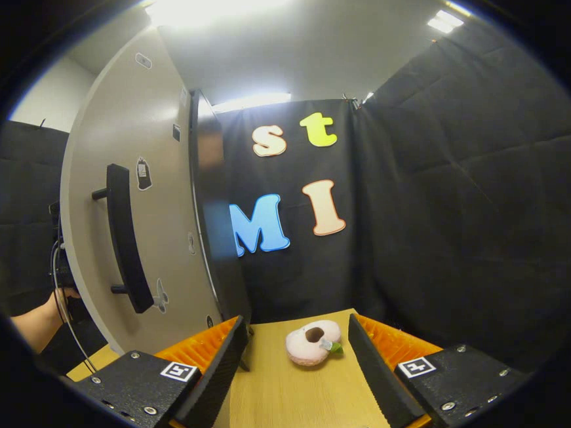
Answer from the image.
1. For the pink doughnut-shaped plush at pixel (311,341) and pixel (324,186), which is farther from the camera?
Pixel (324,186)
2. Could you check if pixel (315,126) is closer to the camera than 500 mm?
No
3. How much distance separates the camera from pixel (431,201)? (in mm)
Approximately 615 mm
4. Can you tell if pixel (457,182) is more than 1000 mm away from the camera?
No
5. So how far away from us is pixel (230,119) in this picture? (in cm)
Approximately 112.1 cm
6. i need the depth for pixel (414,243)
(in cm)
Approximately 68.9 cm
